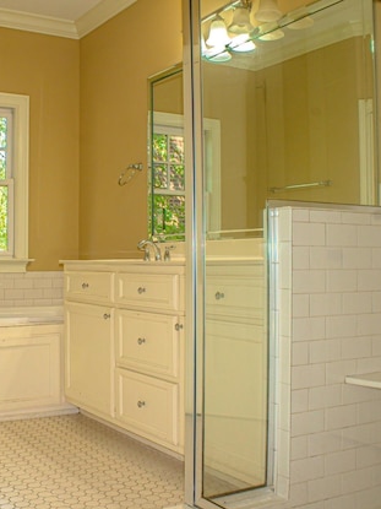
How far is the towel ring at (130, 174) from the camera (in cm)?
429.3
